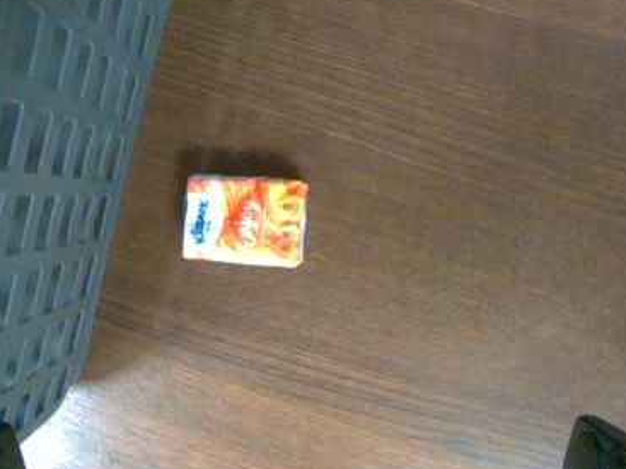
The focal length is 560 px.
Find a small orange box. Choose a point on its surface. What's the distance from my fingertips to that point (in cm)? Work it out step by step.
Where the fingertips would meet: pixel (292, 451), depth ≈ 9.5 cm
Small orange box: pixel (246, 217), depth ≈ 34.2 cm
Forward = object depth − fingertip depth = 34.2 − 9.5 = 24.7 cm
Right of the fingertips ≈ -3.1 cm
Down from the fingertips ≈ -5.7 cm
Distance = √(forward² + right² + down²) = √(24.7² + (-3.1)² + (-5.7)²) = 25.5 cm
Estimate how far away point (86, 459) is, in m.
0.400
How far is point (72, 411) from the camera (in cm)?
39.9
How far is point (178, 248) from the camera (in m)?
0.378
